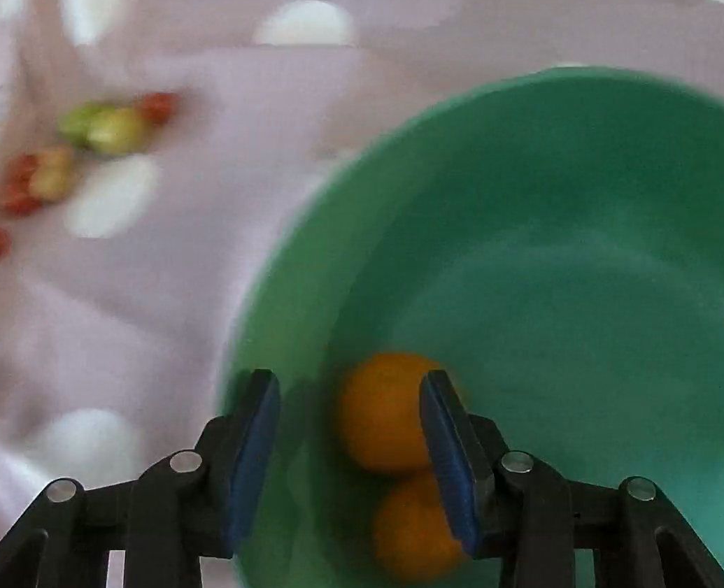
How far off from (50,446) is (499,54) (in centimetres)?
35.5

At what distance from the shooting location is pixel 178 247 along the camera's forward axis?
218mm

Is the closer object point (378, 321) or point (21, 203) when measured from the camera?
point (378, 321)

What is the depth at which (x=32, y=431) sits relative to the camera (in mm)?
152

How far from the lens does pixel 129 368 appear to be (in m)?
0.179

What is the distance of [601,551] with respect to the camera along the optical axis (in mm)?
66

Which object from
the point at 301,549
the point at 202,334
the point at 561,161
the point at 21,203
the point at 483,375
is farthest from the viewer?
the point at 21,203

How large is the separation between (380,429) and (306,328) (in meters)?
0.041

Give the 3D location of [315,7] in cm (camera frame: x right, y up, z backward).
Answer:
(-3.4, 21.5, -27.1)

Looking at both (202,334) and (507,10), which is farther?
(507,10)

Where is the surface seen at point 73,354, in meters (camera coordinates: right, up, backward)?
(-0.149, -0.033, -0.186)

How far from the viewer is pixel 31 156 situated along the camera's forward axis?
0.817 feet

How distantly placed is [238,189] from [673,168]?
0.706 ft

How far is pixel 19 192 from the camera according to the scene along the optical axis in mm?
233

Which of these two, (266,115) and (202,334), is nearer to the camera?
(202,334)

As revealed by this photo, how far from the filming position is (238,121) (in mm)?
252

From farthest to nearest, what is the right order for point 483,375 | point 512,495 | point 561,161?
point 483,375 → point 561,161 → point 512,495

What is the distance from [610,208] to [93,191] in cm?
30.7

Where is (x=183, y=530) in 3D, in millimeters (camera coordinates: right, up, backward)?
(-30, -42, -62)

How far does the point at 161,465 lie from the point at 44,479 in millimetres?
119

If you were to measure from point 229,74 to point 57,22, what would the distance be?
19.4 cm

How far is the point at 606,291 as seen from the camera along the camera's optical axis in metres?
0.166

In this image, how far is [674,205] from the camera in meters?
0.145
